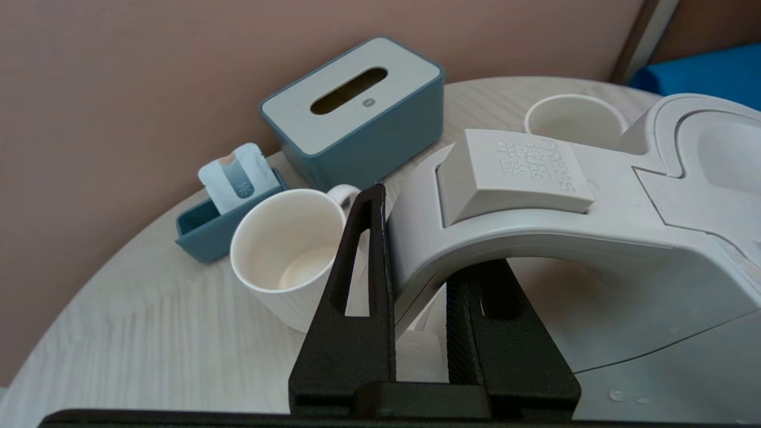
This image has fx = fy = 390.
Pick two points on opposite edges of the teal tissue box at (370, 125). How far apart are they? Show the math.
Actual span ≈ 14.0 cm
Edges: (333, 61), (396, 168)
Span in the image = √((396 − 333)² + (168 − 61)²) = 124 px
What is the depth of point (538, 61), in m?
0.60
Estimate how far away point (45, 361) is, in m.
0.38
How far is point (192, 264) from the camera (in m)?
0.42
